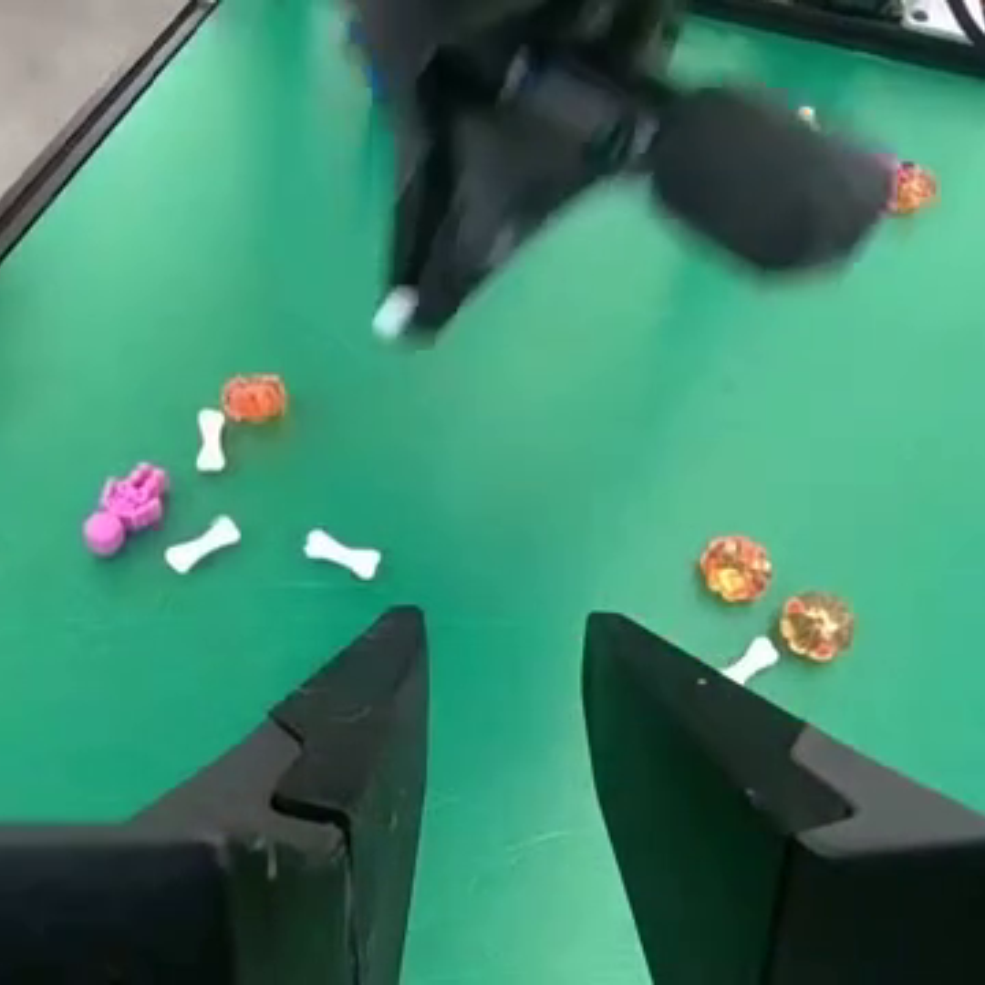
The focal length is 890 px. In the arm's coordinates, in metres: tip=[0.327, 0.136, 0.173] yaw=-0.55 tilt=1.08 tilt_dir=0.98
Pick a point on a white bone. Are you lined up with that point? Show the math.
White bone: pixel (217, 537)
Where the gripper would land if it went straight down: (423, 974)
Gap right in the picture ≈ -0.072 m
Gap up in the picture ≈ 0.131 m
Picture right, in the arm's axes = (cos(yaw), sin(yaw)) = (cos(-0.55), sin(-0.55)) = (0.853, -0.523)
Picture up, in the arm's axes = (-sin(yaw), cos(yaw)) = (0.523, 0.853)
Move = gap right * picture right + gap up * picture up = -0.072 * (0.853, -0.523) + 0.131 * (0.523, 0.853) = (0.007, 0.149) m
New position = tip + move = (0.327, 0.136) + (0.007, 0.149) = (0.334, 0.285) m
Distance to move = sqrt(0.007^2 + 0.149^2) = 0.149 m
Lined up (within 0.02 m)? 0.149 >= 0.02, so no
